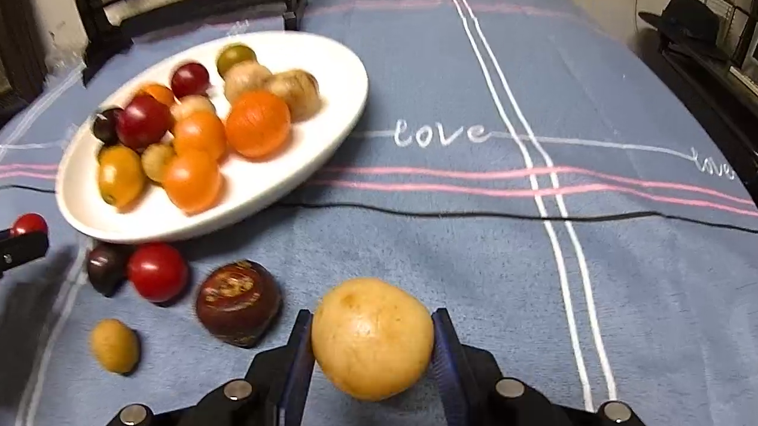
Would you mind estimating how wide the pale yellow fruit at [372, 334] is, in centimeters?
3.7 cm
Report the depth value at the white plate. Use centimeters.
31.1 cm
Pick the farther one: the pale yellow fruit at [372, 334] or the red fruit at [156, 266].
The red fruit
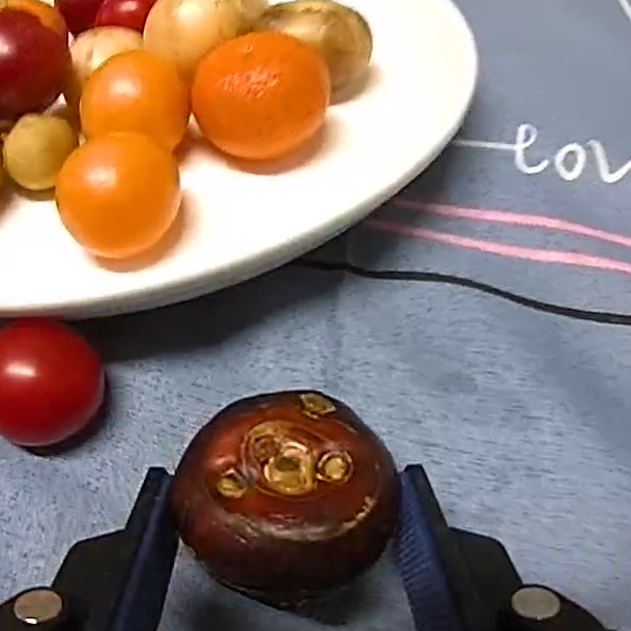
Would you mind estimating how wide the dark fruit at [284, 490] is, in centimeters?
3.9 cm
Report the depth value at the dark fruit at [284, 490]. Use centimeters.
10.6 cm
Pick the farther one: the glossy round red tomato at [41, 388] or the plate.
The plate
